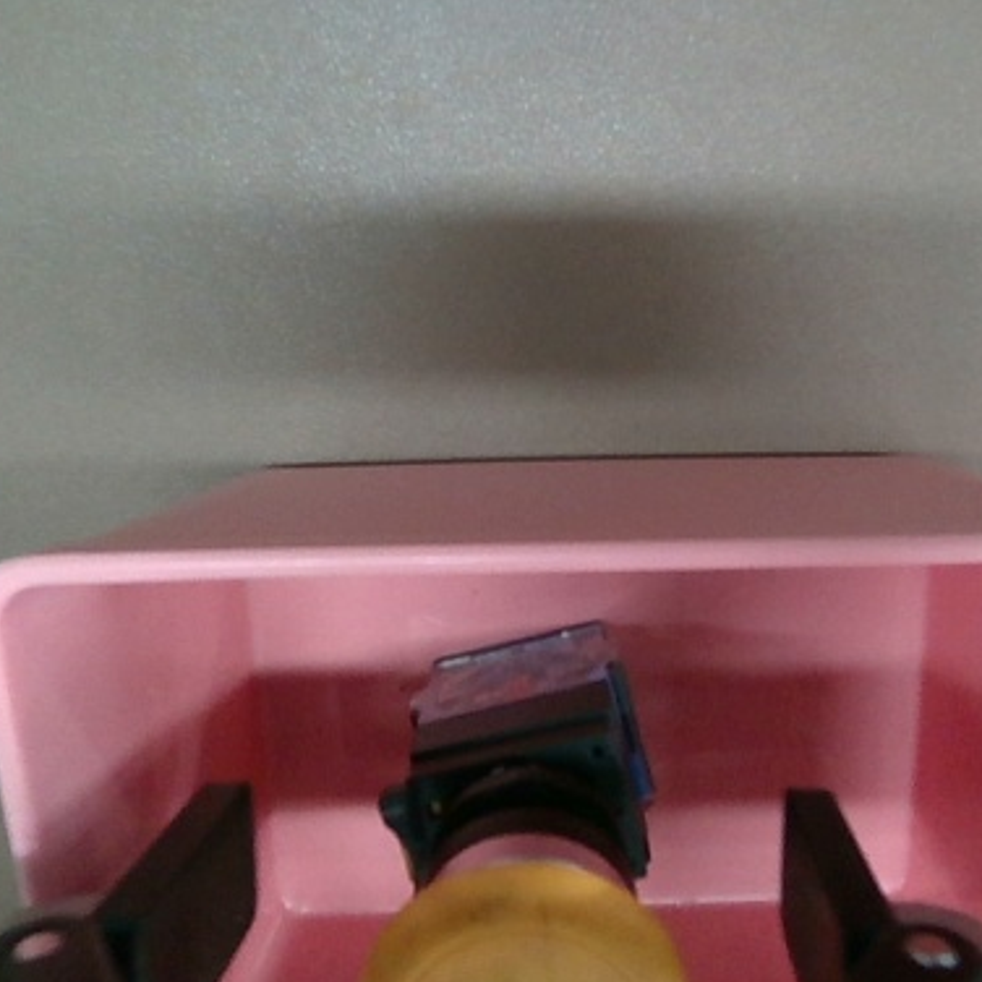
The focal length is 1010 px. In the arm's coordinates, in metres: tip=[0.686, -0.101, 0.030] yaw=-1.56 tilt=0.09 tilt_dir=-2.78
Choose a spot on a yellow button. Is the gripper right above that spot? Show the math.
Yellow button: at (521, 967)
Spot straight below the gripper: (527, 823)
Error right in the image ≈ 0.001 m
Error up in the image ≈ 0.013 m, after correcting for the viewing angle (in raw pixels, the point is below the landing spot)
Image right, in the arm's axes = (cos(yaw), sin(yaw)) = (cos(-1.56), sin(-1.56)) = (0.011, -1.000)
Image up, in the arm's axes = (-sin(yaw), cos(yaw)) = (1.000, 0.011)
Move = error right × image right + error up × image up = 0.001 × (0.011, -1.000) + 0.013 × (1.000, 0.011) = (0.013, -0.001) m
New position = tip + move = (0.686, -0.101) + (0.013, -0.001) = (0.699, -0.102) m
Distance to move = √(0.013² + (-0.001)²) = 0.013 m
Lined up (within 0.02 m)? 0.013 < 0.02, so yes
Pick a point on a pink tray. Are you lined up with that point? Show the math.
Pink tray: at (933, 646)
Spot straight below the gripper: (527, 823)
Error right in the image ≈ 0.077 m
Error up in the image ≈ 0.016 m
Image right, in the arm's axes = (cos(yaw), sin(yaw)) = (cos(-1.56), sin(-1.56)) = (0.011, -1.000)
Image up, in the arm's axes = (-sin(yaw), cos(yaw)) = (1.000, 0.011)
Move = error right × image right + error up × image up = 0.077 × (0.011, -1.000) + 0.016 × (1.000, 0.011) = (0.017, -0.077) m
New position = tip + move = (0.686, -0.101) + (0.017, -0.077) = (0.703, -0.178) m
Distance to move = √(0.017² + (-0.077)²) = 0.079 m
Lined up (within 0.02 m)? 0.079 ≥ 0.02, so no
